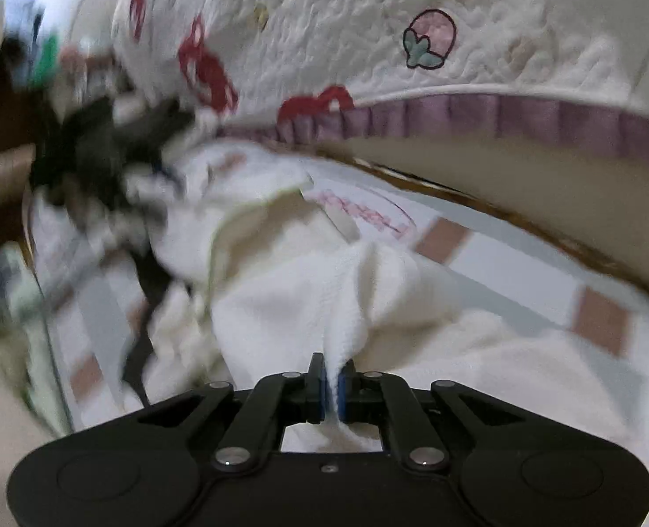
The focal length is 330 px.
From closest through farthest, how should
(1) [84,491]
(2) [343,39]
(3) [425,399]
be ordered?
(1) [84,491] → (3) [425,399] → (2) [343,39]

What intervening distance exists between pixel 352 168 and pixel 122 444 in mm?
462

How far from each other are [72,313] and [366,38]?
22.43 inches

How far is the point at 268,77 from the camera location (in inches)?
18.37

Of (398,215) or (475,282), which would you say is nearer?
(475,282)

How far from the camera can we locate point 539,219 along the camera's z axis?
0.32m

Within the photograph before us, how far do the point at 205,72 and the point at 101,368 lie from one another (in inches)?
22.28

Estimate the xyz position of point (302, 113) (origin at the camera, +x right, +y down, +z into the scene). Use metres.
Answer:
(-0.034, -0.233, 0.479)

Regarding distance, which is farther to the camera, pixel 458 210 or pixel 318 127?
pixel 318 127

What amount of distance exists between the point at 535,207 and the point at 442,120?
14.0cm

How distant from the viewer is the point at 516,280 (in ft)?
0.87

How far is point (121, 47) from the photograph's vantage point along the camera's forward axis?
739mm

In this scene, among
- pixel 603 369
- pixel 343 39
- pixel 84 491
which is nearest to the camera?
pixel 84 491

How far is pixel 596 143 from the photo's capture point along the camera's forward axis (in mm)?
207

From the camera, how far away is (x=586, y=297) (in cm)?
23.2

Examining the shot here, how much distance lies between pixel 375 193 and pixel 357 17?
0.738ft

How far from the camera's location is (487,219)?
330 mm

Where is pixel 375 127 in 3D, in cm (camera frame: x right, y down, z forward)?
(6.5, -17.7, 40.2)

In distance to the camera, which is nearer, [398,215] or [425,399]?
[425,399]

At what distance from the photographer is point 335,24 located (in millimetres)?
328

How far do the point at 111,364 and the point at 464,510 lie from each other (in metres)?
0.40

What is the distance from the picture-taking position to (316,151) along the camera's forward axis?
51.6 centimetres

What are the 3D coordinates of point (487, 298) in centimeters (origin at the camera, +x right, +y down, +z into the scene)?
(14.1, 2.9, 26.2)
